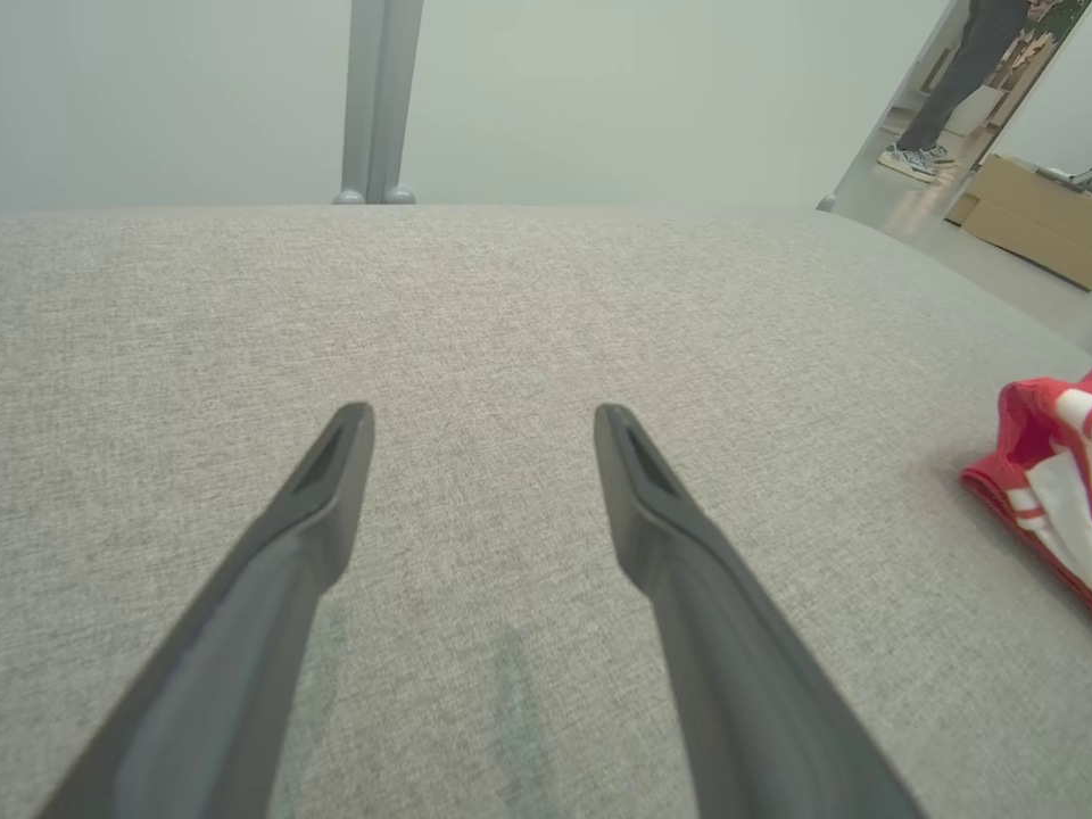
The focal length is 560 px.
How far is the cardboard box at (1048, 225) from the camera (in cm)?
193.2
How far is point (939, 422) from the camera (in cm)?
27.0
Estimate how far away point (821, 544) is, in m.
0.190
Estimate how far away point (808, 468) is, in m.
0.218
